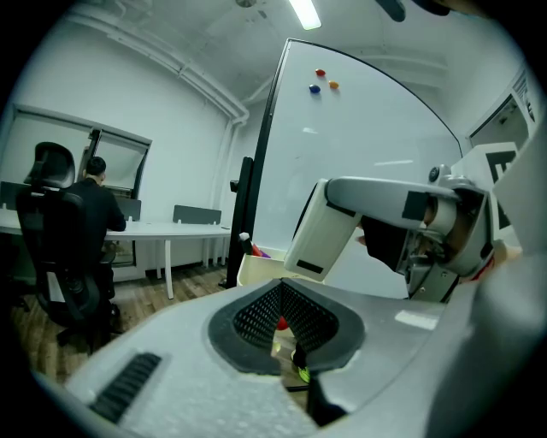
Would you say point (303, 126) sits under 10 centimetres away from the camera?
No.

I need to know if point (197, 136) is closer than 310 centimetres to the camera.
Yes.

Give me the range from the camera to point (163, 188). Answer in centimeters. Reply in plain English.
142 centimetres.

